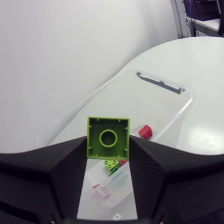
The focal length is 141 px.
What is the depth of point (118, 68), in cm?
71.0
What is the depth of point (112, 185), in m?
0.16
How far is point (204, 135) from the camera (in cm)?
29.9
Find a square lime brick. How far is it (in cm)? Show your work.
Position in the image: (108, 137)
Edge pixels: (107, 160), (108, 118)
Size in the image = sqrt((108 - 107)^2 + (160 - 118)^2) = 42 px
Actual size ≈ 3.2 cm
Depth = focal length * actual size / size in the image = 141 * 3.2 / 42 = 10.7 cm
